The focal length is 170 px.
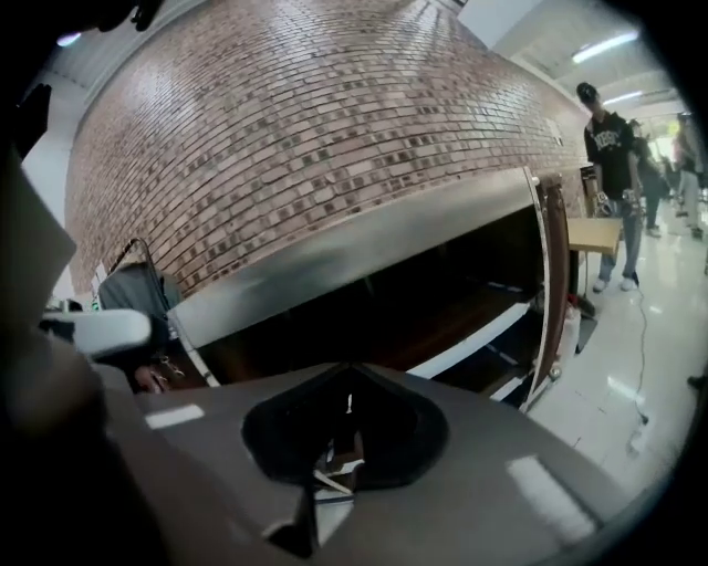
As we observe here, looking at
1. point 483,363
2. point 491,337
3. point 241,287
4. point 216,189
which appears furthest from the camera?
point 216,189

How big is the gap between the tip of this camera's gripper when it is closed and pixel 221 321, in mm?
206

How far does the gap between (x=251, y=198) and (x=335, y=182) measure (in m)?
0.38

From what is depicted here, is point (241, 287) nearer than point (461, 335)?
Yes

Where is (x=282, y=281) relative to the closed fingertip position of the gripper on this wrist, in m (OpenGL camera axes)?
(-0.083, 0.053, -0.093)

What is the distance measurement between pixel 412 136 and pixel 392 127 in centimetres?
10.6

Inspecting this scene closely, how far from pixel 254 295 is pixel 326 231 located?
12.4cm

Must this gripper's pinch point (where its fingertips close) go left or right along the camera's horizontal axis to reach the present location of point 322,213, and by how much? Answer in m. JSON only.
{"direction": "left", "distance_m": 0.130}

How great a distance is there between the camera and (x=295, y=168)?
621 millimetres

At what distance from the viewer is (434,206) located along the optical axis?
0.21 meters

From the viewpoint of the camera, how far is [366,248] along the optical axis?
20.7 cm

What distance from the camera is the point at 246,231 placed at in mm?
651

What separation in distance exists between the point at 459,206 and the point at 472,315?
292mm

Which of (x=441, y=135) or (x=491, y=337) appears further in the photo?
(x=441, y=135)

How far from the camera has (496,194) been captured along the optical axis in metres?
0.21

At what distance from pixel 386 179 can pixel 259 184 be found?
22.23 inches

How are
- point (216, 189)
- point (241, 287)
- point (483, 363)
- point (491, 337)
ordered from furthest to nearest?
point (216, 189) > point (483, 363) > point (491, 337) > point (241, 287)

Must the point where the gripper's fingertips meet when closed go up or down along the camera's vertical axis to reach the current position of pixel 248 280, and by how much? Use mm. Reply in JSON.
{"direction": "up", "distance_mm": 55}

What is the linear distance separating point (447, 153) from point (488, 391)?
3.462ft

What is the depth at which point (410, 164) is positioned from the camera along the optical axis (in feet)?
2.19

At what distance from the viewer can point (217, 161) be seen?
0.56 metres

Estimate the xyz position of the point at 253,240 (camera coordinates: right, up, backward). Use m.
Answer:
(-0.445, 0.183, -0.663)

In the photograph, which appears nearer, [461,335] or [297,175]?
[461,335]

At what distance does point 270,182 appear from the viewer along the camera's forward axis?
0.62 meters

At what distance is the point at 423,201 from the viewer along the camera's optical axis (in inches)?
8.14

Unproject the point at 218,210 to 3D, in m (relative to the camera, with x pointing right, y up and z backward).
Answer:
(-0.629, 0.330, -0.612)

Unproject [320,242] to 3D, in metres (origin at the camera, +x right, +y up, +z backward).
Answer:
(-0.042, 0.048, -0.199)
